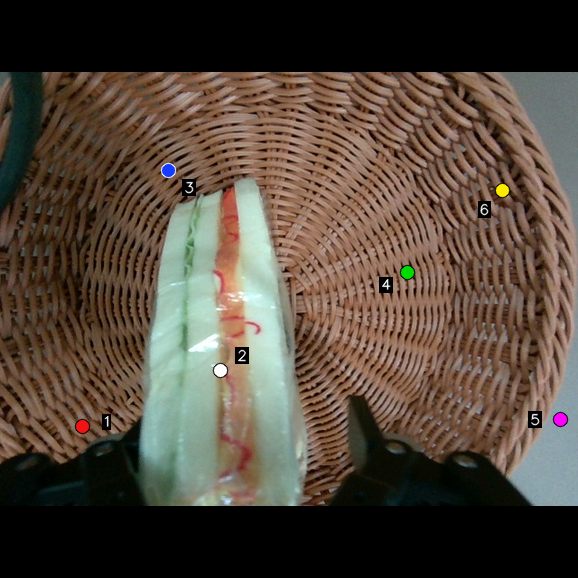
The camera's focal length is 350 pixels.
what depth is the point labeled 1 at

19.3 centimetres.

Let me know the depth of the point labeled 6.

16.5 centimetres.

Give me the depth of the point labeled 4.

20.0 centimetres.

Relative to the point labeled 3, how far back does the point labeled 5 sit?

4.5 centimetres.

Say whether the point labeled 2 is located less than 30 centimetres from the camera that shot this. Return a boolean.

True

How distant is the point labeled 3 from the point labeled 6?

16.8 centimetres.

